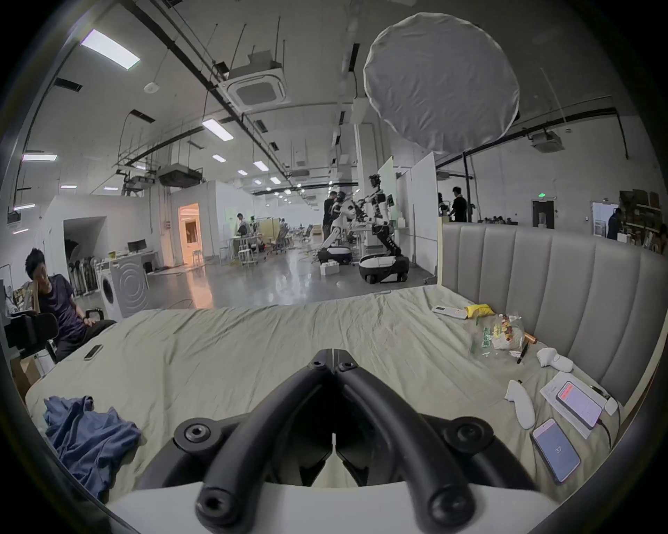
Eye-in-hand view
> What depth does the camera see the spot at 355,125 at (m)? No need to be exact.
Around 5.3 metres.
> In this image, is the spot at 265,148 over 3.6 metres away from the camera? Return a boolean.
True
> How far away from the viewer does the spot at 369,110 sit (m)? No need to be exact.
Around 5.1 metres.
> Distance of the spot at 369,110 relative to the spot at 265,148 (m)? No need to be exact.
Around 4.0 metres.
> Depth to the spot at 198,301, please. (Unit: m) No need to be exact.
Around 2.7 metres.
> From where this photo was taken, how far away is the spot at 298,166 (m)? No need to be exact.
Around 7.2 metres.
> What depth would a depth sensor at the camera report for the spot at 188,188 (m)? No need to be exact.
Around 5.8 metres.
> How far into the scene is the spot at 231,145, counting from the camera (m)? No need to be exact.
Around 5.6 metres.
